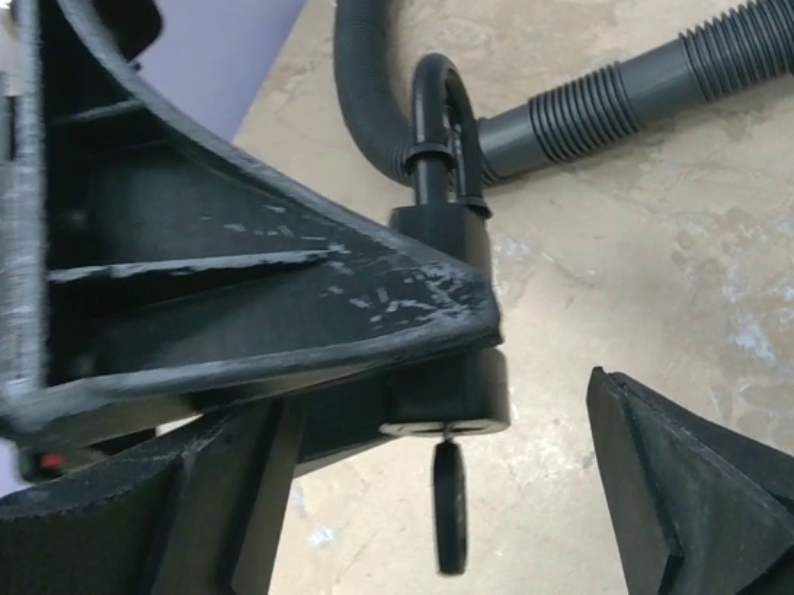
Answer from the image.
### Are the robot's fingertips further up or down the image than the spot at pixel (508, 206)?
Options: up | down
down

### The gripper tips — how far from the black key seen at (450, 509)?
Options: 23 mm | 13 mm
23 mm

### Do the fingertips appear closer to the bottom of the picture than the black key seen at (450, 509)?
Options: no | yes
no

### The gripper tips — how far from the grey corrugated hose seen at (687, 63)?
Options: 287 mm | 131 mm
287 mm

